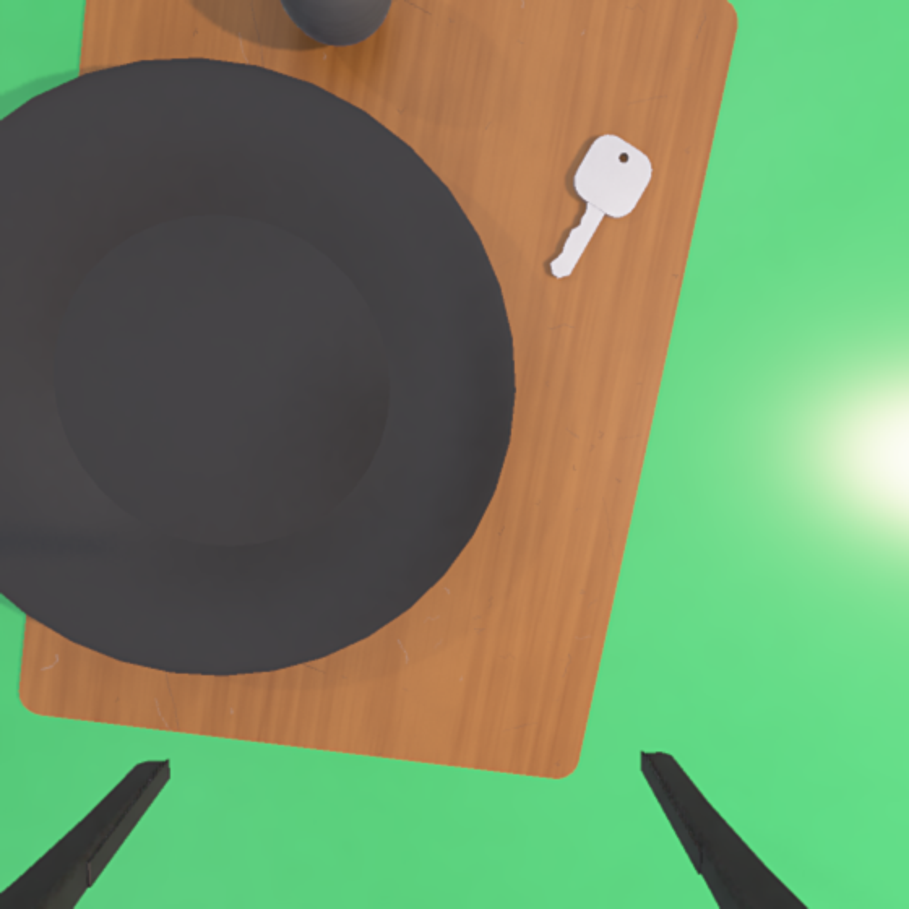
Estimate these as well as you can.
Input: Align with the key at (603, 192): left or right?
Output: Should be right.
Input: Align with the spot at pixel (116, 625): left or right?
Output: Should be left.
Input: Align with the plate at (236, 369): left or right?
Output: Should be left.
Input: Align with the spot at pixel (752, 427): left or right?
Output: Should be right.
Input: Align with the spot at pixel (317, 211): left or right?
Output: Should be left.
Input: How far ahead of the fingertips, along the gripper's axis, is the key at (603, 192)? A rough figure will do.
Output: That'd be 5 in.
